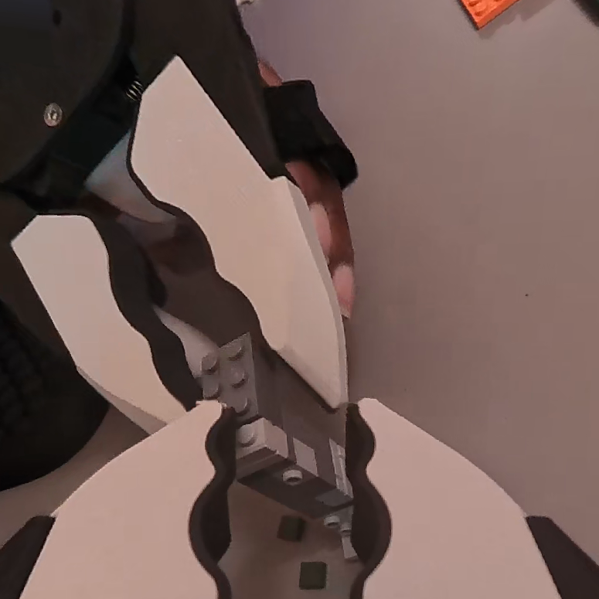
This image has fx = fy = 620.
From the lens, the surface at (57, 367) is about 0.302 metres away.
Between the surface at (140, 161) and the surface at (475, 158), the distance is 0.128 metres.
A string stretched from the surface at (445, 45) to the surface at (246, 49) would measure 0.145 metres.
The straight-line distance between the surface at (110, 393) and the surface at (25, 593) is 0.097 metres.
Of the pair the surface at (25, 593) and the surface at (110, 393), the one farther out is the surface at (110, 393).
Out of the surface at (140, 161) and the surface at (445, 45), the one further from the camera is the surface at (445, 45).
The range from the camera to the surface at (475, 158) is 0.244 metres.
